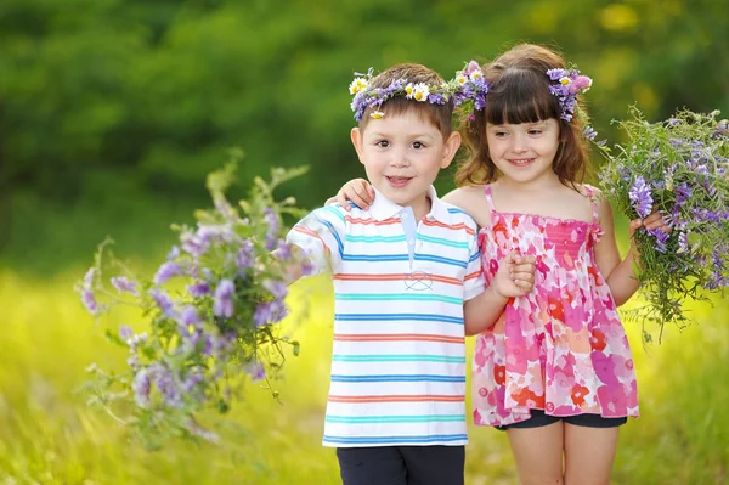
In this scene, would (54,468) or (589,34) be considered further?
(589,34)

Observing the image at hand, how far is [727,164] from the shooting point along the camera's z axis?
213 inches

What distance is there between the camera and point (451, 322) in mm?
5605

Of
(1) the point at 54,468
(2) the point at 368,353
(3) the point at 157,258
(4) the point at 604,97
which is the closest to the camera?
(2) the point at 368,353

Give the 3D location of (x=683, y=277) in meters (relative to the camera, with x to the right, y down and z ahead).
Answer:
(0.89, 0.10, 5.67)

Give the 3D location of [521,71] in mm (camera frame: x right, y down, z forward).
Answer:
(462, -503, 5977)

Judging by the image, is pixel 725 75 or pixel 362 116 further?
pixel 725 75

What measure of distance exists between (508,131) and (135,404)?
76.7 inches

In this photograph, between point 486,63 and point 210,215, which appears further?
point 486,63

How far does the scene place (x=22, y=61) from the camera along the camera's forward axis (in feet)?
87.4

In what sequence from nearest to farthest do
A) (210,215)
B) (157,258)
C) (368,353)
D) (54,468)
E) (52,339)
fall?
(210,215) → (368,353) → (54,468) → (52,339) → (157,258)

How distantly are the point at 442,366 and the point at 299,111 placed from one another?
21.6 m

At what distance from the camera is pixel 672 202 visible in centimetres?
555

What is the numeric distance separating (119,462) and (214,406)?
3.49 metres

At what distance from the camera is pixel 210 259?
14.3 ft

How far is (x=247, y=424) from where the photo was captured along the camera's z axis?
9.06 meters

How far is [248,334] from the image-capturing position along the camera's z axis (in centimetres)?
449

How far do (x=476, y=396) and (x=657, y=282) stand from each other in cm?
68

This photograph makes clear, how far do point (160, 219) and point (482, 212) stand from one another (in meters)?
20.4

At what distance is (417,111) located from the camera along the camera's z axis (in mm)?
5629

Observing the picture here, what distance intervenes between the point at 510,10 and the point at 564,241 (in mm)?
22093

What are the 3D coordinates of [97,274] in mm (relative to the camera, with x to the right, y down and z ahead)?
(-606, 72, 4625)

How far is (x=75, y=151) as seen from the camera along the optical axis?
28.7 meters
